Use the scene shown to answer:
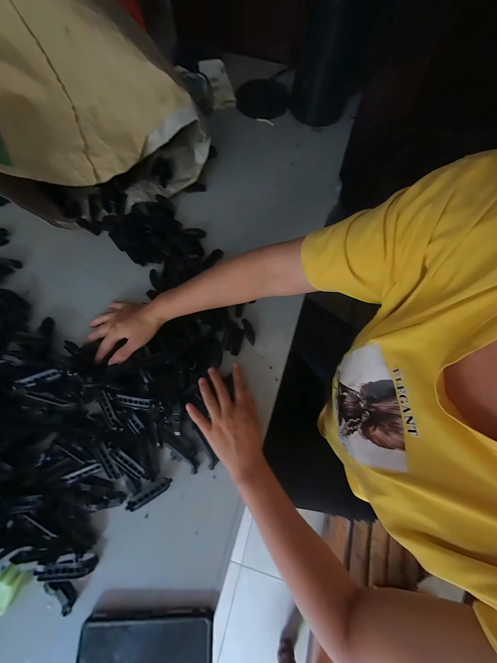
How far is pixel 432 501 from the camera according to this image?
0.18 m

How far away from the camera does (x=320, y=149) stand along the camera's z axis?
0.59 metres

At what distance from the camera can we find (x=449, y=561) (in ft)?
0.52

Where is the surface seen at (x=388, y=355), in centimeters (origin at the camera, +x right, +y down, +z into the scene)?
(15.1, 2.6, 23.6)

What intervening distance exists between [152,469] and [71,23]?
2.517 feet

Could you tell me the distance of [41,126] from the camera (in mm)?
435

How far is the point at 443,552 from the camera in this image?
16.4 cm

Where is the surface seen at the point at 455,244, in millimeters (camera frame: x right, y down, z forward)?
(156, -65, 166)

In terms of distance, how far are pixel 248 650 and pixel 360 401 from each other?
1.62 meters

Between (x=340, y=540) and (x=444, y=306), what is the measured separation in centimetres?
63.3

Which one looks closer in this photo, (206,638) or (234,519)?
(206,638)

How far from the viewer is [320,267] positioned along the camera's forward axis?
0.794ft

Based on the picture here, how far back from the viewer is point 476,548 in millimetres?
153

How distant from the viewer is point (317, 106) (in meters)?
0.87

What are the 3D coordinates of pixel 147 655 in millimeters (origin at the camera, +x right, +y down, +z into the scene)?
(-130, 417, 283)

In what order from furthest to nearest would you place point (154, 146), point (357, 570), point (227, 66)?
point (227, 66), point (357, 570), point (154, 146)

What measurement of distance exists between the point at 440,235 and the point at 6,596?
2.112ft

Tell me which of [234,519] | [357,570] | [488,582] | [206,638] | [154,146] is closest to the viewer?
[488,582]

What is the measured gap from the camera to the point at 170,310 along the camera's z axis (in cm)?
35.4

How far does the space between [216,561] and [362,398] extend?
34.7 cm

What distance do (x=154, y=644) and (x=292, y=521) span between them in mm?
241

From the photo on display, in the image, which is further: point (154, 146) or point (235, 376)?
point (154, 146)

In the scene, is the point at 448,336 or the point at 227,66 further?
the point at 227,66
